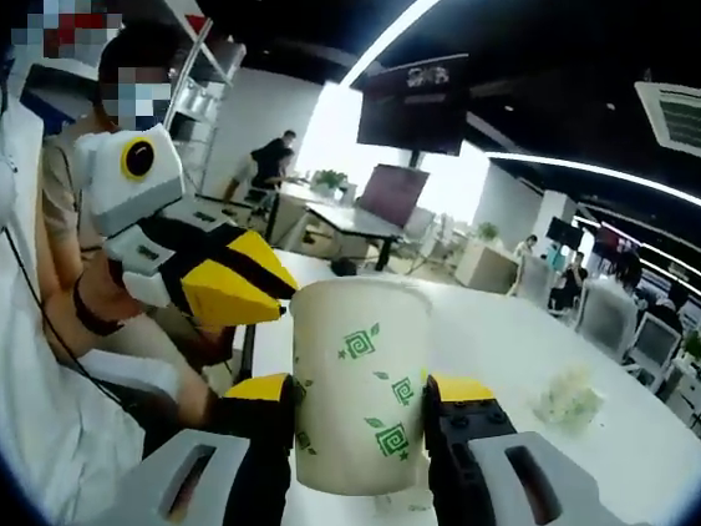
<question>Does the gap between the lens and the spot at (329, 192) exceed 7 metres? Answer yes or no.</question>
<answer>No.</answer>
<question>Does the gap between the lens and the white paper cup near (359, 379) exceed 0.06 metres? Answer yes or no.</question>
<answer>Yes.</answer>
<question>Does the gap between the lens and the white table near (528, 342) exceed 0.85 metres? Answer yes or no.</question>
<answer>No.</answer>
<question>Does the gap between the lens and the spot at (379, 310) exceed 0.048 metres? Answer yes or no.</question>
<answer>Yes.</answer>
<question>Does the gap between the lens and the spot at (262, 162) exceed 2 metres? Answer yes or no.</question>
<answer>Yes.</answer>
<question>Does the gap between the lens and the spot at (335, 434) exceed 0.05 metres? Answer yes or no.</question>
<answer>Yes.</answer>
